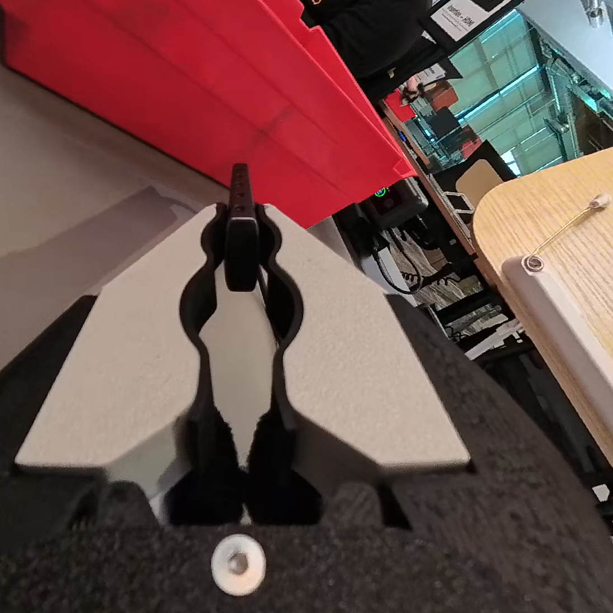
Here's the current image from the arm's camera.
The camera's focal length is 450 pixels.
Query: Which is at a greater distance from the camera, the bin at pixel (174, 20) or the spot at (327, 569)?
Result: the bin at pixel (174, 20)
Query: Checking: how far is the bin at pixel (174, 20) from the spot at (257, 140) in cm? No need to be exact.
Result: roughly 10 cm
Query: How much more distant from the viewpoint is the spot at (217, 514) than the spot at (348, 383) in cm? No need to be exact.
Result: roughly 9 cm
Query: distance from camera to the black fitness tracker at pixel (240, 240) in cm? No need to be exact.
Result: roughly 12 cm
